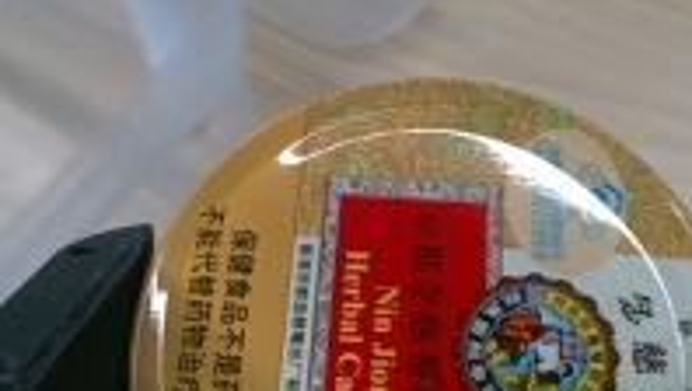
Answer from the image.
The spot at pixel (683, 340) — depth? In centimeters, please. The spot at pixel (683, 340) has a depth from the camera of 8.0 centimeters.
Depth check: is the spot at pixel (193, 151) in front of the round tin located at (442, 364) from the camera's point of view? no
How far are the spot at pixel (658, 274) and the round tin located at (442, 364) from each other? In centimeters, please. Measured point to point, the spot at pixel (658, 274) and the round tin located at (442, 364) are 2.6 centimeters apart.
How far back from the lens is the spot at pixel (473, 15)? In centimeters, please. The camera sees the spot at pixel (473, 15) at a depth of 28.2 centimeters.
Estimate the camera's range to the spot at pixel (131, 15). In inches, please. From where the picture was taken, the spot at pixel (131, 15) is about 11.7 inches away.
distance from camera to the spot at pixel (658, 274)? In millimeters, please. In camera coordinates, the spot at pixel (658, 274) has a depth of 82 millimeters.
